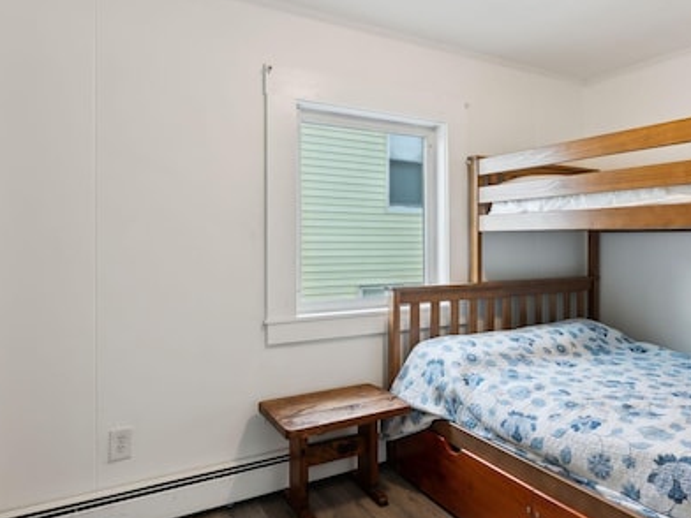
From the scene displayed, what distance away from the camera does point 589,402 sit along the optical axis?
1873 mm

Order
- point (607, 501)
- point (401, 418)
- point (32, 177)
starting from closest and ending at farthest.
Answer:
point (607, 501) → point (32, 177) → point (401, 418)

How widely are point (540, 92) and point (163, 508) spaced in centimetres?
304

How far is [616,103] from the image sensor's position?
124 inches

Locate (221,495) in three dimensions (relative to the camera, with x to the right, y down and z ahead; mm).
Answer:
(-523, 1031, 2395)

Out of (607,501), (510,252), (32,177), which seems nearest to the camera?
(607,501)

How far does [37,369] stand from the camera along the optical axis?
214 centimetres

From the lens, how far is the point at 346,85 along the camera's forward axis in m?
2.60

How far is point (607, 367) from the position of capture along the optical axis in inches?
93.0

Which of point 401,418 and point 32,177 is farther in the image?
point 401,418

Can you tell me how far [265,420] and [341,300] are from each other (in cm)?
69

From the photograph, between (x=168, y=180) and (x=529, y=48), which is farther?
(x=529, y=48)

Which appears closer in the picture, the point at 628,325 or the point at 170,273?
the point at 170,273

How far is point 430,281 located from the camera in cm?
297

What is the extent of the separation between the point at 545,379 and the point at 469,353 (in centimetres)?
37

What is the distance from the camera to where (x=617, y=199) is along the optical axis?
2.06 meters

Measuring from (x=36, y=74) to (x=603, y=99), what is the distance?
3.10m

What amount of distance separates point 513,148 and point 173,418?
7.76 ft

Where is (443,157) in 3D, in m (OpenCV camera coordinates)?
(0.57, -0.58, 2.92)

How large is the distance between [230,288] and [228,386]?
44cm

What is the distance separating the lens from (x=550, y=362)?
2.47 m

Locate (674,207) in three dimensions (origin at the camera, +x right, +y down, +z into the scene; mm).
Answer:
(1254, -199, 1824)

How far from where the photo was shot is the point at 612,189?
6.71 ft
